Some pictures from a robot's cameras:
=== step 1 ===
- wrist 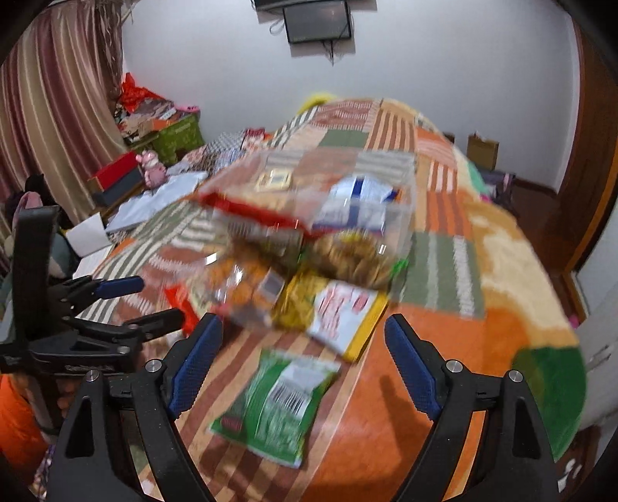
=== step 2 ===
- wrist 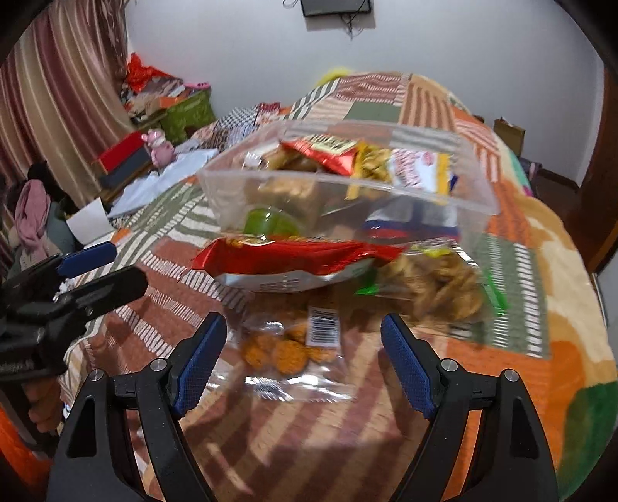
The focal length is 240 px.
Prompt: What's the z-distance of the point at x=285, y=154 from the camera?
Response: 0.223 m

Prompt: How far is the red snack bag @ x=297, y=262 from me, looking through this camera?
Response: 0.111 m

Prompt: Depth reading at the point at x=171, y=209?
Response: 0.314 m

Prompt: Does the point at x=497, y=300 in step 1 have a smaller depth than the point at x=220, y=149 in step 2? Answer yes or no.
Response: yes

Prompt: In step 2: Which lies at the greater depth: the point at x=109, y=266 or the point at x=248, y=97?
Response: the point at x=248, y=97

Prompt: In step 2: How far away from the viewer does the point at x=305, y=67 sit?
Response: 1.182 m

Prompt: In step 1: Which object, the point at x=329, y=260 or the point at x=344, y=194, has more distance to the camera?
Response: the point at x=344, y=194

